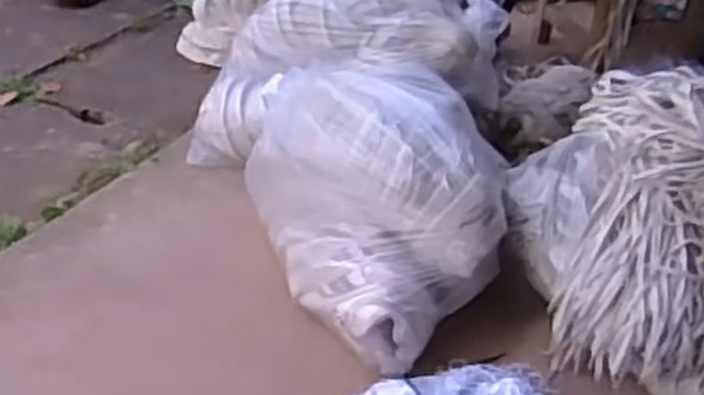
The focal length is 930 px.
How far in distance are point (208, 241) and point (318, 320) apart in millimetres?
253

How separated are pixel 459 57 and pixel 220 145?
46.9cm

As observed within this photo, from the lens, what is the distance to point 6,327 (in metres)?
1.312

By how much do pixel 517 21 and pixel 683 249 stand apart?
1283 millimetres

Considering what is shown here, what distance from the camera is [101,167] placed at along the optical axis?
1.729 metres

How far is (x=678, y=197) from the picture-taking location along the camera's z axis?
129.1cm

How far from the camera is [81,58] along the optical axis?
2208 millimetres

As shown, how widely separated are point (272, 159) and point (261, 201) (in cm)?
7.5

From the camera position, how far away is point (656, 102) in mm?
1343

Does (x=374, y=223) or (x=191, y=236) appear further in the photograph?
(x=191, y=236)

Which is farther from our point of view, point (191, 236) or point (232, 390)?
point (191, 236)

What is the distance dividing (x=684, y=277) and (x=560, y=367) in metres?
0.211

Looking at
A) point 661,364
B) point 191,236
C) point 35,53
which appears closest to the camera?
point 661,364

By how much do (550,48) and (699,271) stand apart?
1.234 metres

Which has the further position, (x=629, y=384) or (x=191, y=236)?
(x=191, y=236)

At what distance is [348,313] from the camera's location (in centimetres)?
131.6

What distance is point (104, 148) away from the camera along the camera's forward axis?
1.817 metres

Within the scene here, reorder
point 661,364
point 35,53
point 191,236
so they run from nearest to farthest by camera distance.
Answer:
1. point 661,364
2. point 191,236
3. point 35,53

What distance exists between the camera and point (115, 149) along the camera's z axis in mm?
1814

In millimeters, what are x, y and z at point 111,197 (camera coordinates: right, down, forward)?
(-429, 0, 1635)

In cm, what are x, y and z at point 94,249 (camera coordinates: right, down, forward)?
(-42.5, 8.5, 150.9)

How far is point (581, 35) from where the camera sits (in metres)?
2.291

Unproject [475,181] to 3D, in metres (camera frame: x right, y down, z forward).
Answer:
(0.172, -0.022, 1.305)
